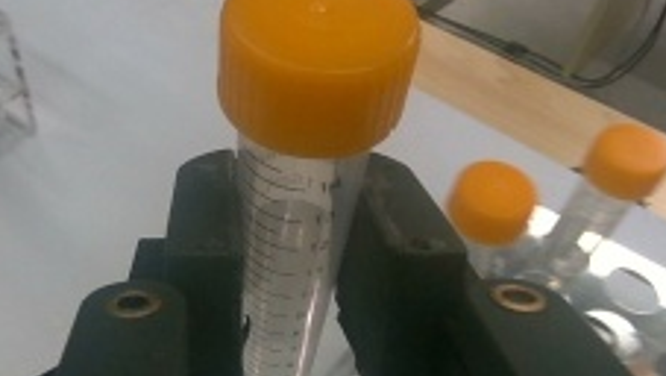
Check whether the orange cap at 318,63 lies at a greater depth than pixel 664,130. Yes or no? no
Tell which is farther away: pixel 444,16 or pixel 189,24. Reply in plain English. I think pixel 444,16.
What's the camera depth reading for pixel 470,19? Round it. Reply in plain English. About 72in from the camera.
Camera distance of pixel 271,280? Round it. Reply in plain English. Around 3in.
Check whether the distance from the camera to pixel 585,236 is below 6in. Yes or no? no
